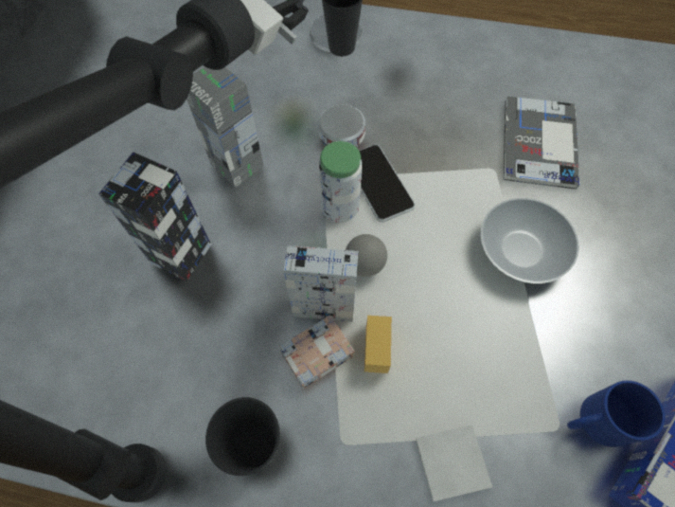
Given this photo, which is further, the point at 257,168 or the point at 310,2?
the point at 310,2

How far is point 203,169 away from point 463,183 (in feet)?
1.511

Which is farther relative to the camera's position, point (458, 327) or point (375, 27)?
point (375, 27)

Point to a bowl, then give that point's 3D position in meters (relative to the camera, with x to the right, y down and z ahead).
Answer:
(529, 241), at (0.312, -0.020, 0.865)

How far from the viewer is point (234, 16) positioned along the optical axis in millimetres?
516

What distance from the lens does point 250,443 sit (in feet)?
2.396

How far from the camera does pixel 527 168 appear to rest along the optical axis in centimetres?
91.9

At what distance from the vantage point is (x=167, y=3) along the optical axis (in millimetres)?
1129

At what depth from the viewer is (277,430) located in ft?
2.114

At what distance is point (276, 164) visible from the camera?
940mm

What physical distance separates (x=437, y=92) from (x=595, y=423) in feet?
2.069

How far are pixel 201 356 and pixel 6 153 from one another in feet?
1.689

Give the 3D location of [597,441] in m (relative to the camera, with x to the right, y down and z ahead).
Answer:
(0.353, 0.254, 0.731)

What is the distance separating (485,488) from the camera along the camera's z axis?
70.1cm

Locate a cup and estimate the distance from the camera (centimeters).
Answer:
(342, 18), 81.5 centimeters

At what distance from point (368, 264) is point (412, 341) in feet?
0.433

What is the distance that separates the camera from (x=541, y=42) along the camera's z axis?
1.070 meters

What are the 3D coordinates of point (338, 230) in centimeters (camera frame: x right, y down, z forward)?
(0.1, -3.8, 87.9)

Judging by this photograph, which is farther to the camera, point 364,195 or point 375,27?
point 375,27

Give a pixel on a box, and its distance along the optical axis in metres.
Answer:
(157, 214), 0.681 metres
